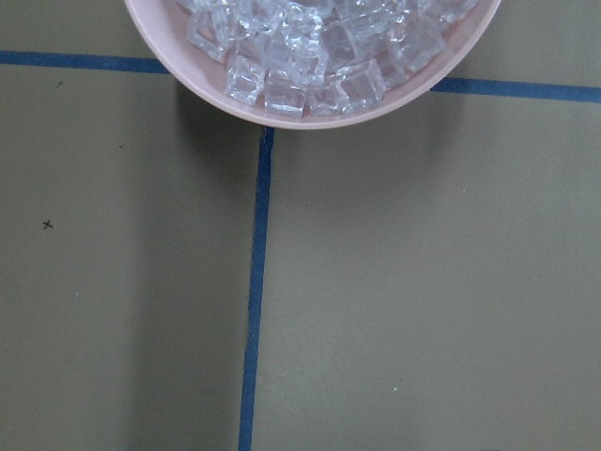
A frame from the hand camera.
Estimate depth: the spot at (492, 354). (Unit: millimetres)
334

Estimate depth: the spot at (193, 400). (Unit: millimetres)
351

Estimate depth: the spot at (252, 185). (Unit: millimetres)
331

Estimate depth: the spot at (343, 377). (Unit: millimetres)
342

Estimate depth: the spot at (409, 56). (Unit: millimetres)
259

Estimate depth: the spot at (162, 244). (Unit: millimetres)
340

